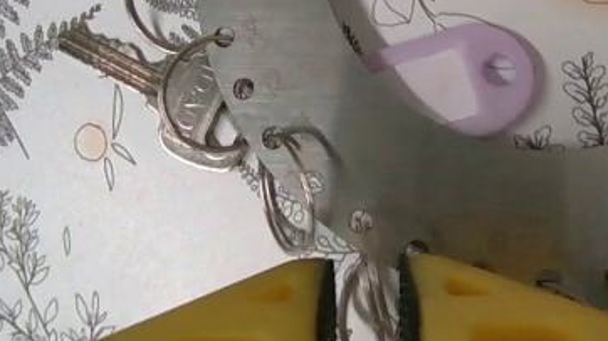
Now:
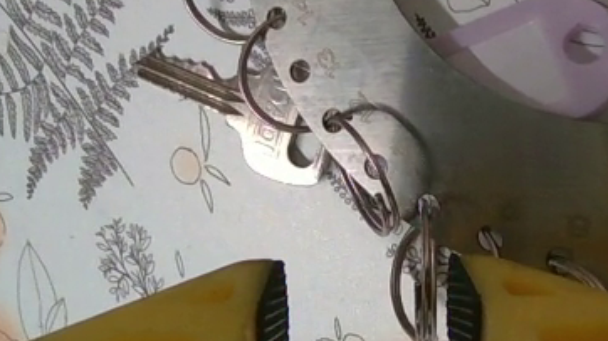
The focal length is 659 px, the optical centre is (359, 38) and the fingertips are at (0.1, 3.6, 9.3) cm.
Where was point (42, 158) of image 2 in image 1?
out of view
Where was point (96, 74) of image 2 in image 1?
[7, 43]
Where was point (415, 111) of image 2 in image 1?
[349, 130]
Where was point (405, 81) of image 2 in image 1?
[343, 102]
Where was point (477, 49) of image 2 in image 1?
[402, 68]
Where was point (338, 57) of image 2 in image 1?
[283, 78]
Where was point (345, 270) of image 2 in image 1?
[244, 255]
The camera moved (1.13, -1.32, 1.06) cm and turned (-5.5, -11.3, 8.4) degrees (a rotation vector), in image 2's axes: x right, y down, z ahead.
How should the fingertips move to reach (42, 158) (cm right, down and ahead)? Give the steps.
Match in image 1: out of view, so can't triangulate
Estimated depth ≈ 16.3 cm
Right of the camera = (x - centre x) × depth / focal length = (42 - 359) × 16.3 / 659 = -7.8 cm
Down from the camera = (y - centre y) × depth / focal length = (158 - 38) × 16.3 / 659 = 3.0 cm
Offset = (right, down, depth) - fingertips = (-7.8, 3.0, 16.3) - (0.1, 3.6, 9.3) = (-7.9, -0.6, 7.0) cm
Between the fingers? no
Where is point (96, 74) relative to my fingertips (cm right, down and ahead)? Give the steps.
Match in image 1: (7, 43)
Lens distortion: small
Without the rotation = (7, 43) rotated by (5.5, 11.3, -8.4) degrees = (159, 20)
Disparity in x = 159 - 96 = 63 px
Pixels from centre = 159 - 359 = -200 px
Depth = (focal length × move right - pixels from centre × move ahead) / disparity = (659 × 1.13 - (-200) × 1.06) / 63 = (744.67 - (-212)) / 63 = 956.67 / 63 = 15.2 cm
Right of the camera = (x - centre x) × depth / focal length = (96 - 359) × 15.2 / 659 = -6.1 cm
Down from the camera = (y - centre y) × depth / focal length = (74 - 38) × 15.2 / 659 = 0.8 cm
Offset = (right, down, depth) - fingertips = (-6.1, 0.8, 15.2) - (0.1, 3.6, 9.3) = (-6.2, -2.8, 5.9) cm
Between the fingers? no
